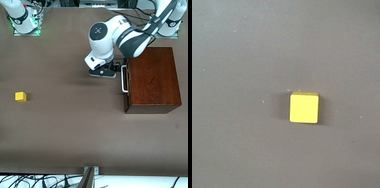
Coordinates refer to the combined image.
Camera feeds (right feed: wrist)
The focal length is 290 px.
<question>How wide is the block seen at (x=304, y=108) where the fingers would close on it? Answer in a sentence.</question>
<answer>I'd say 5.0cm.</answer>
